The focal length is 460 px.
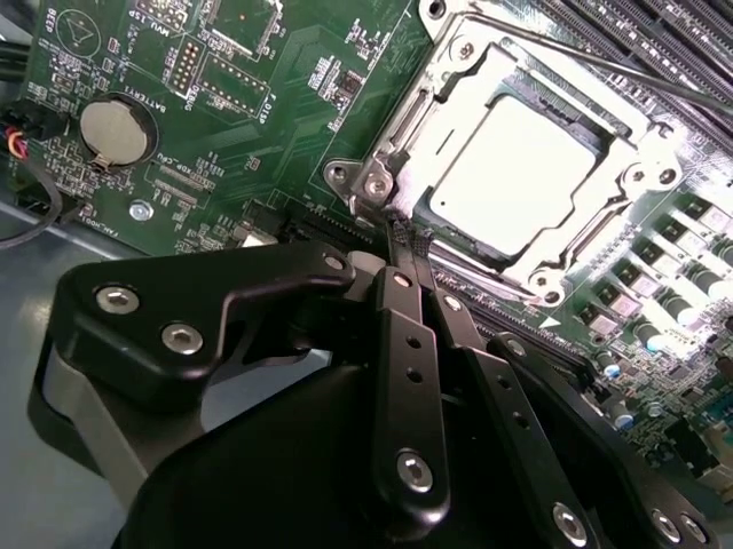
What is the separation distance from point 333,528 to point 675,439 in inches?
8.35

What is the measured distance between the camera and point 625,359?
0.189 meters

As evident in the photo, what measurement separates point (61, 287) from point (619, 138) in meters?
0.148

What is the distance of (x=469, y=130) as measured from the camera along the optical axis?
0.446ft

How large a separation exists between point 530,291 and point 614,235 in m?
0.035

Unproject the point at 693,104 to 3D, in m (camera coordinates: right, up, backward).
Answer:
(0.101, 0.051, -0.138)

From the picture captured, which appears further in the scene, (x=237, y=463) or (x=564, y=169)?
(x=564, y=169)

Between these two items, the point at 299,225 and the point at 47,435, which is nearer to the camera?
the point at 47,435

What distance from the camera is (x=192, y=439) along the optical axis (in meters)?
0.067

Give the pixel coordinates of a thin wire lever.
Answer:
(644,76)

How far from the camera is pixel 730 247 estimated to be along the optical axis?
163 millimetres

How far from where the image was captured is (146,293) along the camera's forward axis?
3.05 inches

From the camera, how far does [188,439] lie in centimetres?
6.8

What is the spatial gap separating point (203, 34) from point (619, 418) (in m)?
0.216

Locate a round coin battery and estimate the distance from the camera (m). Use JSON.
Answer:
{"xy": [116, 128], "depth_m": 0.137}

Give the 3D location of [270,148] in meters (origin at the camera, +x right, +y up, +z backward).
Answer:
(-0.030, 0.040, -0.146)

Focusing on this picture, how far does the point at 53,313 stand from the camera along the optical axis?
0.072 meters

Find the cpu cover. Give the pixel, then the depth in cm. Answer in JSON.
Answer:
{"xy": [458, 86], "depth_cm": 13.0}

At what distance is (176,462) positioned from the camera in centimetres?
6.1

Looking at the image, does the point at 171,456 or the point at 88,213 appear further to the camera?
the point at 88,213
